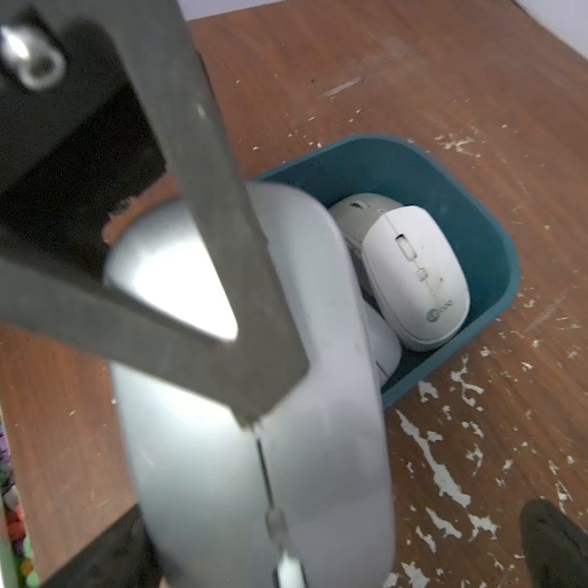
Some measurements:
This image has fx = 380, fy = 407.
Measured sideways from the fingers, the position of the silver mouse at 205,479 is 2.6 cm left.
